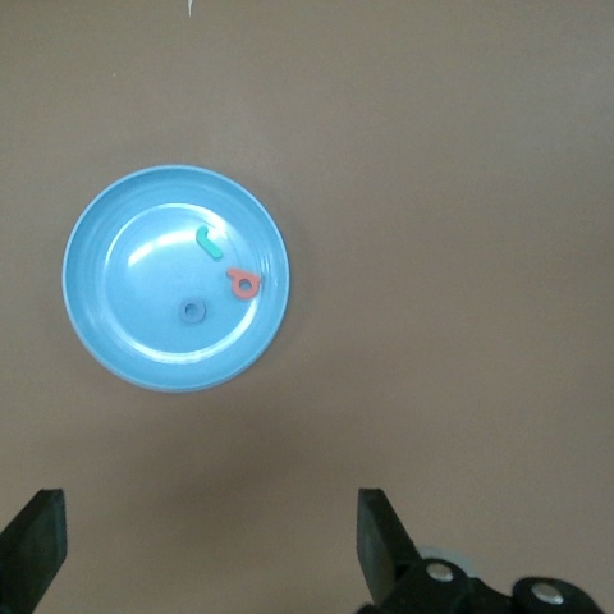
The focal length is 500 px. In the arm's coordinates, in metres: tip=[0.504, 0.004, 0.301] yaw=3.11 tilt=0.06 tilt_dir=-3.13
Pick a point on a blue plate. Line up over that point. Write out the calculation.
Blue plate: pixel (132, 251)
Spot straight below the gripper: (213, 353)
Gap right in the image ≈ -0.071 m
Gap up in the image ≈ 0.095 m
Image right, in the arm's axes = (cos(yaw), sin(yaw)) = (cos(3.11), sin(3.11)) = (-1.000, 0.032)
Image up, in the arm's axes = (-sin(yaw), cos(yaw)) = (-0.032, -1.000)
Move = gap right × image right + gap up × image up = -0.071 × (-1.000, 0.032) + 0.095 × (-0.032, -1.000) = (0.068, -0.097) m
New position = tip + move = (0.504, 0.004) + (0.068, -0.097) = (0.572, -0.093) m
Length of the move = √(0.068² + (-0.097)²) = 0.118 m
Lined up before moving (within 0.02 m)? 0.118 ≥ 0.02, so no
